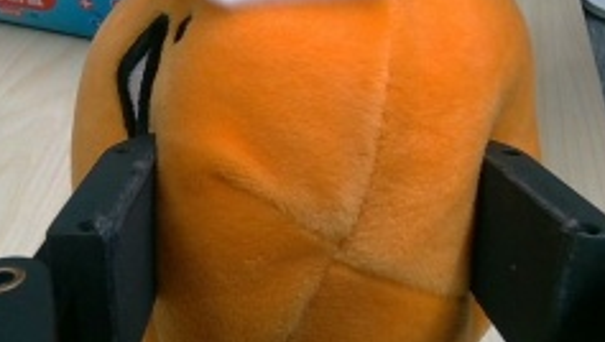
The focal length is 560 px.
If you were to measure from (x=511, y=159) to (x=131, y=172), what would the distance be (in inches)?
2.33

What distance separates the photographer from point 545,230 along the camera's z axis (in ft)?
0.245

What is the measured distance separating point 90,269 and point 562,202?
2.43 inches

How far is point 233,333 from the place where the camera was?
8.4 cm

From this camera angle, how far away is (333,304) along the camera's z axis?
82mm

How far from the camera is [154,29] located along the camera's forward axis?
95mm

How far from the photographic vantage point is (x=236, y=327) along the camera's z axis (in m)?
0.083

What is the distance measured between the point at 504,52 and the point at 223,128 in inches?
1.77

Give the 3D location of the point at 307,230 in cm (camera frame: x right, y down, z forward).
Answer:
(0.1, 0.8, 7.9)

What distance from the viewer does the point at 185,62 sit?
0.269 ft

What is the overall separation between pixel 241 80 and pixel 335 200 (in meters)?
0.021

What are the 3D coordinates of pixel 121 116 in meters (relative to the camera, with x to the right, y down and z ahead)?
(-0.034, -0.010, 0.100)

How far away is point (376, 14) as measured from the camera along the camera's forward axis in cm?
7.9

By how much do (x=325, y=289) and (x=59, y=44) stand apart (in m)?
0.219

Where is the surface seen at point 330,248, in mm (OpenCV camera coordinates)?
(4, 11, 79)

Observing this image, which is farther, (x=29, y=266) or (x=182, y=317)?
(x=182, y=317)

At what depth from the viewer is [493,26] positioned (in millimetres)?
85

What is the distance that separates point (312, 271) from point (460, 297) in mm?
27

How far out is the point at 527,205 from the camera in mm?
79
